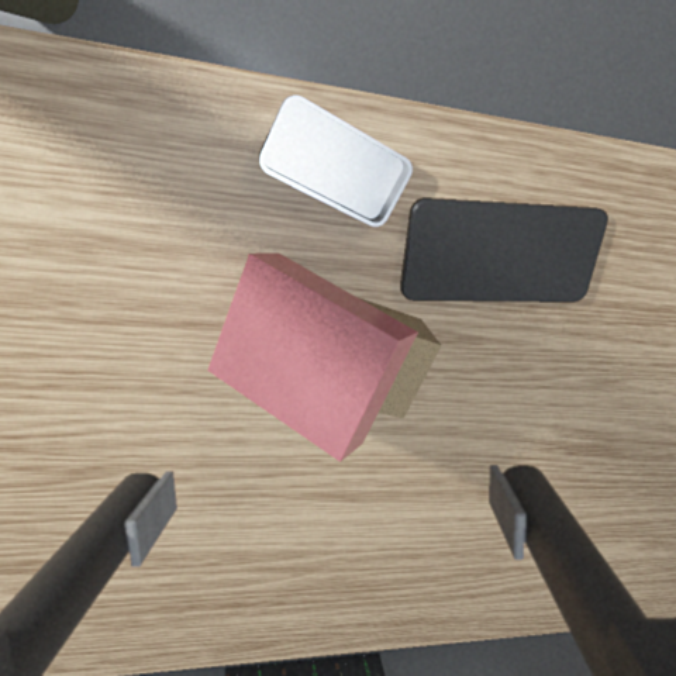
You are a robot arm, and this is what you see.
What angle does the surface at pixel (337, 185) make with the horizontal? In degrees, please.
0
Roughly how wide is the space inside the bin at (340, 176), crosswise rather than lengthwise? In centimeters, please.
4.2
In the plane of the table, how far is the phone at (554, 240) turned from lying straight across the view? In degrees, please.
4
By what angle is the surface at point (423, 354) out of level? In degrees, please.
0
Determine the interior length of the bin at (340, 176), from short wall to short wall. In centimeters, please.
8.3
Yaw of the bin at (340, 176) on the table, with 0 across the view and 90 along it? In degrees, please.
28
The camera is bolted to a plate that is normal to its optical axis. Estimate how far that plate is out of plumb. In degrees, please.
62
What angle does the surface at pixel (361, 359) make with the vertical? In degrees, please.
50
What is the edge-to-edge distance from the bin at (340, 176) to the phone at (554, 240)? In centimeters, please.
1.6
